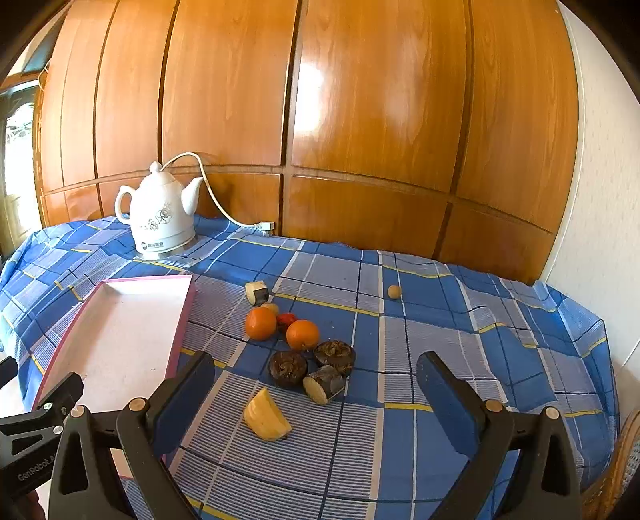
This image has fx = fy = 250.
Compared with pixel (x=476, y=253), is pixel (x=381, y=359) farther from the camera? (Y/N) N
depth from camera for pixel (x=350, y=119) Close to 17.1 in.
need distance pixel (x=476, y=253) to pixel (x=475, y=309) Estimated: 9.3 in.
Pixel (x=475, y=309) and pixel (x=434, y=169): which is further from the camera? Pixel (x=434, y=169) lies farther out.
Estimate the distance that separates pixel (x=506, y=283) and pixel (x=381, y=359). Close to 18.1 in.
